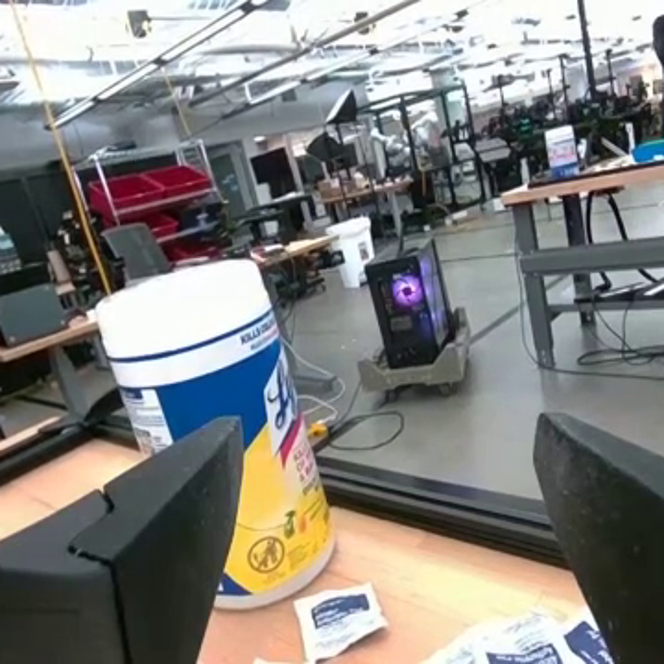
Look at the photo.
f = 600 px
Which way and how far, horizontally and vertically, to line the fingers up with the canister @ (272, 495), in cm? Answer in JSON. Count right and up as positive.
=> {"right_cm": -4.7, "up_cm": -17.3}
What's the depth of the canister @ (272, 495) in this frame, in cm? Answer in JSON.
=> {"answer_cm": 38.0}
